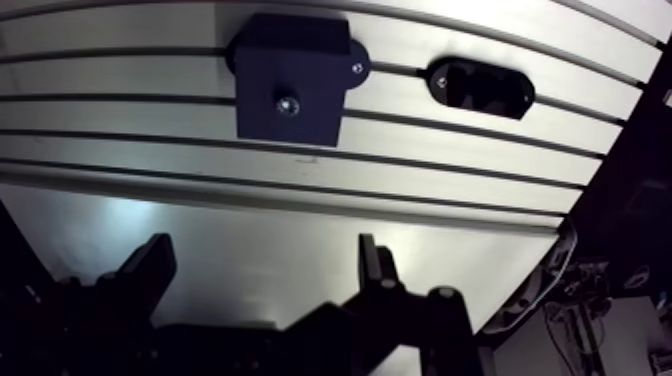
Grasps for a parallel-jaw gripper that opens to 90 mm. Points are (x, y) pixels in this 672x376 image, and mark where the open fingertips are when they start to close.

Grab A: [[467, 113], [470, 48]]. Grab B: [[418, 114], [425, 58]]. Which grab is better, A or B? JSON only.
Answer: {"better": "A", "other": "misses"}

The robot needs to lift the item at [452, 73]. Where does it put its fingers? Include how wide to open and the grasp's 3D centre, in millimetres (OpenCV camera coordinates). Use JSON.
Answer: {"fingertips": [[465, 113], [473, 49]], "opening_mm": 63, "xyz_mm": [117, -98, 300]}

